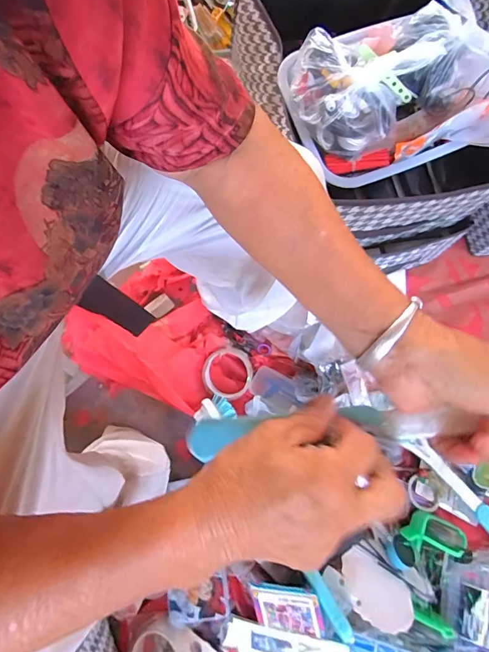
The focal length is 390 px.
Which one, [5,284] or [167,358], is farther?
[167,358]

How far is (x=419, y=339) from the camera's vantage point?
254 mm

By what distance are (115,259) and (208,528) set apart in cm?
23.9

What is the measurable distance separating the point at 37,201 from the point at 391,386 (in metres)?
0.244

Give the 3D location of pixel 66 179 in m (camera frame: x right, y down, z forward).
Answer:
(-0.097, -0.081, 0.200)

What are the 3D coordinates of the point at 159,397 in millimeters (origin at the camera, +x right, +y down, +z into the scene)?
(-146, 113, 701)

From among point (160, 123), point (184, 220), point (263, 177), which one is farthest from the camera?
point (184, 220)

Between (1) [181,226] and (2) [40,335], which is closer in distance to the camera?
(2) [40,335]

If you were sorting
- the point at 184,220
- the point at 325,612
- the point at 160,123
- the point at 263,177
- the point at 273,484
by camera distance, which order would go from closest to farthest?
the point at 160,123
the point at 273,484
the point at 263,177
the point at 184,220
the point at 325,612

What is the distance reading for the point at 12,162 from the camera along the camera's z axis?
0.566ft

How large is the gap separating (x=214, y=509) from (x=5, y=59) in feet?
0.756

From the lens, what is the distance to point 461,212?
1.818ft

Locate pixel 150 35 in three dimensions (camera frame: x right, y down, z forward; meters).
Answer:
(-0.046, -0.140, 0.165)

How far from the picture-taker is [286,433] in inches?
10.18

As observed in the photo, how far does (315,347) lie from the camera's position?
27.65 inches

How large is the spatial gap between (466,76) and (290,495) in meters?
0.554

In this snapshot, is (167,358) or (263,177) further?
(167,358)

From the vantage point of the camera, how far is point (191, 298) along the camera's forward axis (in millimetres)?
767

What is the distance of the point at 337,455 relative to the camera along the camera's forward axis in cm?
24.2

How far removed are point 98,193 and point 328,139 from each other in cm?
34.4

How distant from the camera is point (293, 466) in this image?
23.5cm

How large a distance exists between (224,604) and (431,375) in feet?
1.786

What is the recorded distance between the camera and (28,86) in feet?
0.442
